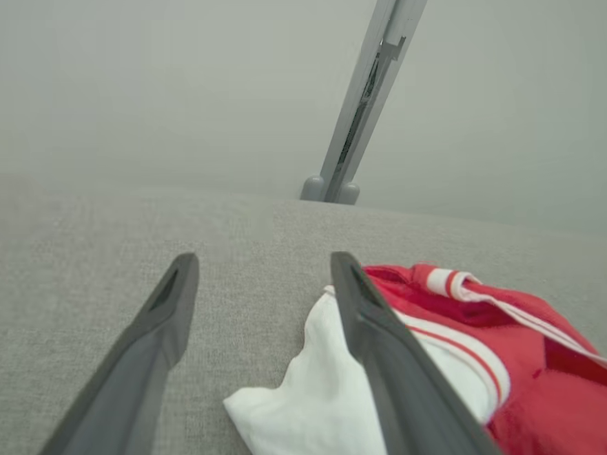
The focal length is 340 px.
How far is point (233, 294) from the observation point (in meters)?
0.213

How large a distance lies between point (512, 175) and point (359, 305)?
81.6cm

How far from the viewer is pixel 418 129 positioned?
66.1 cm

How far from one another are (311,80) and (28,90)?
0.452m

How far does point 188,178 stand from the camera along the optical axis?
0.641 meters

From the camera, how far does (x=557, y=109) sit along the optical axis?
0.678 m

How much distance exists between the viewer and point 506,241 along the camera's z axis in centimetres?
38.5

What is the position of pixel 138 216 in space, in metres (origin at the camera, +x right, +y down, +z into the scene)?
(-0.131, -0.009, 0.261)

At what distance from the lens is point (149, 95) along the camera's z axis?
536mm

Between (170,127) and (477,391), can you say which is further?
(170,127)

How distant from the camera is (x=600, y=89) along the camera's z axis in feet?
2.183

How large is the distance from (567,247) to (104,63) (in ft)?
2.232

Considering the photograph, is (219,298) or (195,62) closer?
(219,298)

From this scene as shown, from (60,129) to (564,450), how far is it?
701mm

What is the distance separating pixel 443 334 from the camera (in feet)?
0.507

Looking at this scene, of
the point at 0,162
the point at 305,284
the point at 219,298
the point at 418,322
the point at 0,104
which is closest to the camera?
the point at 418,322

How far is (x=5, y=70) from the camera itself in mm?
468

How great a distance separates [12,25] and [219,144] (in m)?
0.341

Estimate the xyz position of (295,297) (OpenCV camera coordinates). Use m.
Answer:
(-0.005, 0.047, 0.223)

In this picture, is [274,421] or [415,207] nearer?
[274,421]

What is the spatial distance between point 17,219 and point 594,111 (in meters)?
0.931

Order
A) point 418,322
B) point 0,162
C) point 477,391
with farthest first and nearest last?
point 0,162 → point 418,322 → point 477,391

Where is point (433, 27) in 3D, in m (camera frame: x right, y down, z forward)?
(0.204, -0.316, 0.554)
